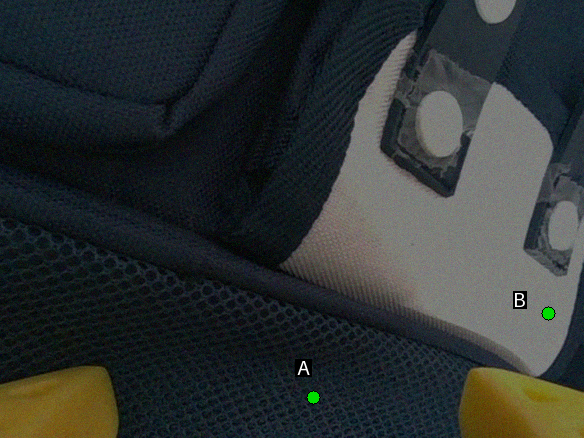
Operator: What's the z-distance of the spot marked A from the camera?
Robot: roughly 10.7 cm
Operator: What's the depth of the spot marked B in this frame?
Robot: roughly 13.7 cm
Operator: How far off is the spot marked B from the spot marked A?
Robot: roughly 7.3 cm
